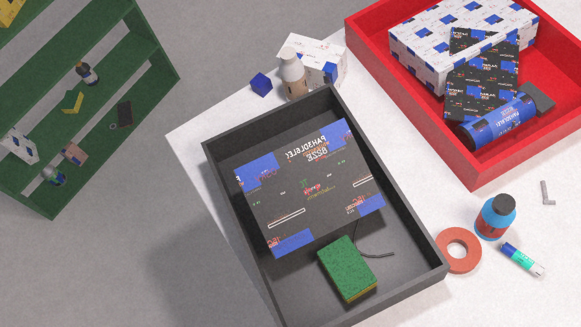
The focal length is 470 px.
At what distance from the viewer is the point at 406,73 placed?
36.31 inches

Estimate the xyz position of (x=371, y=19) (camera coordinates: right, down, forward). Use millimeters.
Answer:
(163, -289, 940)

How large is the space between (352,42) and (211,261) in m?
1.153

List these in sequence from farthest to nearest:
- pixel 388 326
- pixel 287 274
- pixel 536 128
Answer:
pixel 536 128 > pixel 287 274 > pixel 388 326

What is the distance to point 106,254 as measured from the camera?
1.895 meters

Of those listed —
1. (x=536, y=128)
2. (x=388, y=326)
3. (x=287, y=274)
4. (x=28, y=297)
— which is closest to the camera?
(x=388, y=326)

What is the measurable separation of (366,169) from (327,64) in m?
0.238

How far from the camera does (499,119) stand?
31.04 inches

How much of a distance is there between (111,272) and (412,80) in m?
1.460

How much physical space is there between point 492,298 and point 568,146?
0.999 ft

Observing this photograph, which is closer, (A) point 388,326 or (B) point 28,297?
(A) point 388,326

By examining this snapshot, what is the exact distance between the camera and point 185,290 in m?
1.775

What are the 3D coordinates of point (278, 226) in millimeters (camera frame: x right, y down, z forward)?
(-19, 97, 728)

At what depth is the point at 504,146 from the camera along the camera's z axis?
0.819 metres

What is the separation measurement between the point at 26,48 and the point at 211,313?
181.5 cm

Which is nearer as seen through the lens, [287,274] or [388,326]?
[388,326]

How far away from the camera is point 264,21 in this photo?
2.355 meters

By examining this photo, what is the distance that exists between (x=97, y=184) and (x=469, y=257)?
1.742 m

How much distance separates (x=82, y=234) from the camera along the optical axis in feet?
6.409

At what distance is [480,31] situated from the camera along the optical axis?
0.833 meters

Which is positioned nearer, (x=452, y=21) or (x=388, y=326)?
(x=388, y=326)

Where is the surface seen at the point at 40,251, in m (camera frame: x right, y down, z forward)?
(-1.036, 0.364, 1.947)

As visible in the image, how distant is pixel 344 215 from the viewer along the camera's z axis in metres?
0.734
